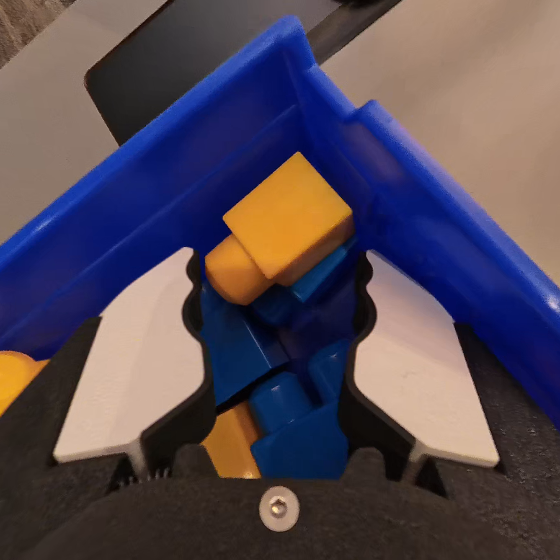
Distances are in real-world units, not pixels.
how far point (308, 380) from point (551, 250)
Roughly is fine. 13 centimeters.
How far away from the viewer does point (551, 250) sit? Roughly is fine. 16 centimeters.
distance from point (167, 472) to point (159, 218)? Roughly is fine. 8 centimeters.
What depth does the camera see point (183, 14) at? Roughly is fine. 23 centimeters.
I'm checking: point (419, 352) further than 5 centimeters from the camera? Yes.
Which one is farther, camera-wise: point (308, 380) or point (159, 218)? Point (308, 380).
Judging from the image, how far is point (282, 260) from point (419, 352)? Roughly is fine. 6 centimeters.
